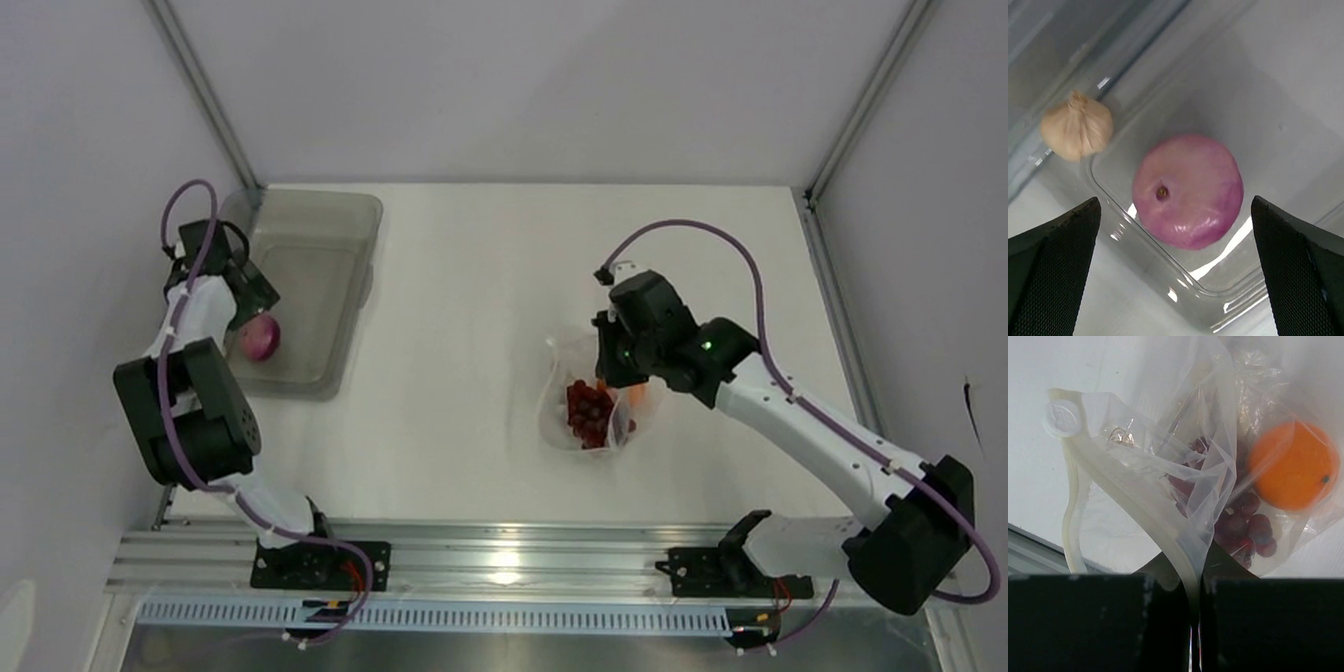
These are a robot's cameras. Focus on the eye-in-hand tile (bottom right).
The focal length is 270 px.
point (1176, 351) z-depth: 29 centimeters
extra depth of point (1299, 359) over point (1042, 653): 23 centimeters
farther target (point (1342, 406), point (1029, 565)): point (1029, 565)
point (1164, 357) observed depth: 30 centimeters
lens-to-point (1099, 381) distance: 33 centimeters
